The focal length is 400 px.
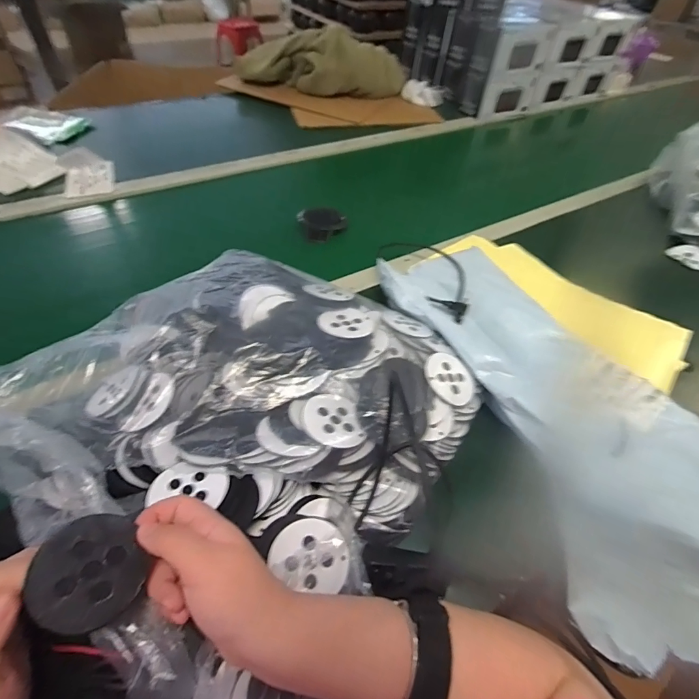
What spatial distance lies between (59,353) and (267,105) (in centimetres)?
101.0

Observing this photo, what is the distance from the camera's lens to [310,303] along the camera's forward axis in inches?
18.08

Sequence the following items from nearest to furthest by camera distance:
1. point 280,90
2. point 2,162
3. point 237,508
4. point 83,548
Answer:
point 83,548 → point 237,508 → point 2,162 → point 280,90

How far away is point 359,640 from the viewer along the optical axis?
0.246 meters

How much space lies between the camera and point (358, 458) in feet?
1.177

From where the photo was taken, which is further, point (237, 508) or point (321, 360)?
point (321, 360)

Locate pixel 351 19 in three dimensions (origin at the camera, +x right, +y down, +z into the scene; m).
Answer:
(0.008, -1.531, 1.833)

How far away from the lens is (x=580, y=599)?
1.247 feet

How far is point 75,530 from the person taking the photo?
0.236m

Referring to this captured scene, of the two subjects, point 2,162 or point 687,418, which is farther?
point 2,162

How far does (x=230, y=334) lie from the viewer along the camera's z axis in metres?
0.397

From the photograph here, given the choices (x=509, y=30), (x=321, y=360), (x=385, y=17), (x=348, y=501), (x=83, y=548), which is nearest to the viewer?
(x=83, y=548)

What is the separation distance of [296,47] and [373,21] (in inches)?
41.37

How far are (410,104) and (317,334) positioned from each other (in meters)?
0.982

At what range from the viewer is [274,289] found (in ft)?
1.514

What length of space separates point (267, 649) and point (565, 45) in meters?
1.476

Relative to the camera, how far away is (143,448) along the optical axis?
1.144 ft

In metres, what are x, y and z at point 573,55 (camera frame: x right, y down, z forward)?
(0.639, -0.840, 1.129)

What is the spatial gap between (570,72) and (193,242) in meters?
1.186

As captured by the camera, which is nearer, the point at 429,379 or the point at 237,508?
the point at 237,508

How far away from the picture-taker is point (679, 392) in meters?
0.677

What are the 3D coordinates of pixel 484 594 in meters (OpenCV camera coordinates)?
(0.116, 0.211, 0.340)

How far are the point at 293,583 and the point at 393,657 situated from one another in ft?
0.268
